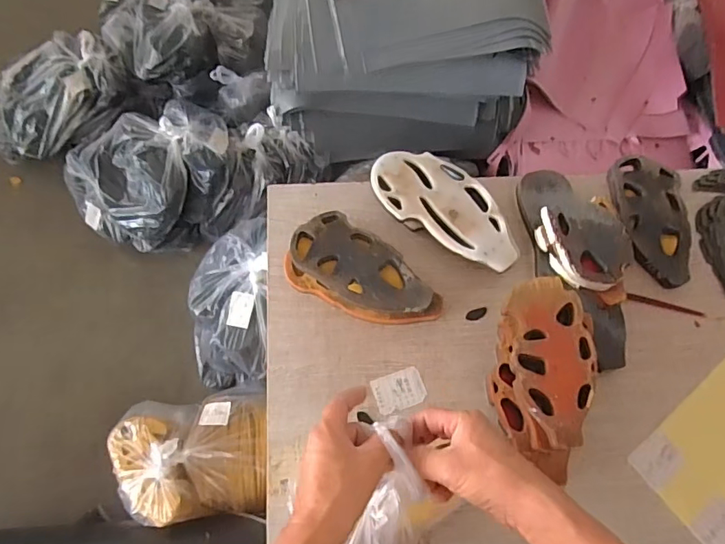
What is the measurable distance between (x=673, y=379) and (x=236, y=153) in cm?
121.7

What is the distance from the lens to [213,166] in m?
1.377

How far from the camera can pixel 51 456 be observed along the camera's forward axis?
142.1 cm

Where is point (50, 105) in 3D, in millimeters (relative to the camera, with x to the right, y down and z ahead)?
(-958, -512, 1536)

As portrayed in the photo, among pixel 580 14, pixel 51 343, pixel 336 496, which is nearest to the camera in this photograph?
pixel 336 496

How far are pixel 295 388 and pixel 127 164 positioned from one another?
1.050 meters

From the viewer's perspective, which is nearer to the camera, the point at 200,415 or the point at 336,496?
the point at 336,496

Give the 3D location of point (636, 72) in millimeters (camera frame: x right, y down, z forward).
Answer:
(967, -703, 1764)

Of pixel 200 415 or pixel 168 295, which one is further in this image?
pixel 168 295

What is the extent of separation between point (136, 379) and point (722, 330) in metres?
1.439

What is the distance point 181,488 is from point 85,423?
1.851 feet

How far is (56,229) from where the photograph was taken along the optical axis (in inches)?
64.64

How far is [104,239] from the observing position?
5.250 feet

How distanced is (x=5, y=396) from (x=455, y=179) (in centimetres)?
149.4

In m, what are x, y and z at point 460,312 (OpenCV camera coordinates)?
(0.146, 0.061, 0.745)

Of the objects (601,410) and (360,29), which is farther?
(360,29)

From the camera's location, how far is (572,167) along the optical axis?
63.28 inches

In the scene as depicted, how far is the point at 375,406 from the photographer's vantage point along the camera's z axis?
683mm

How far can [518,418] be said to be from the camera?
2.092 ft

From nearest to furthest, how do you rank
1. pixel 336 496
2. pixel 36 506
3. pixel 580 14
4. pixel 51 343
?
pixel 336 496
pixel 36 506
pixel 51 343
pixel 580 14

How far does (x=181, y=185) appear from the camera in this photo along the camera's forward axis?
4.658ft

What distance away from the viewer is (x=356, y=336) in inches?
28.51

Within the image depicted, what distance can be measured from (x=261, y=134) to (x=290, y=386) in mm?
926
